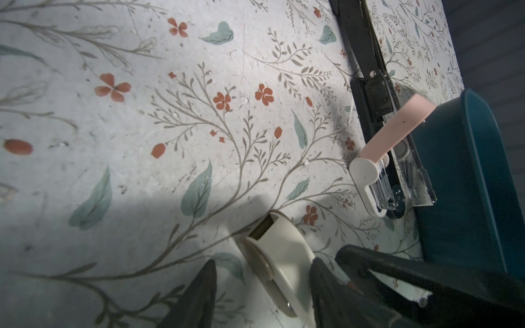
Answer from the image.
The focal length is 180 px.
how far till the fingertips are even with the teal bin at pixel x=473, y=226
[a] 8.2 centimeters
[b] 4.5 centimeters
a
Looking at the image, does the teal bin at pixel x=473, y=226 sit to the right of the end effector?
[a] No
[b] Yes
b
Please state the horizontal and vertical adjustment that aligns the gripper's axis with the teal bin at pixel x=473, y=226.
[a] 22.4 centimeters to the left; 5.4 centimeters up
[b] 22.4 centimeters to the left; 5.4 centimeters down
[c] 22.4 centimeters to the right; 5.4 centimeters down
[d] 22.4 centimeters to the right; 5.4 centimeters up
c
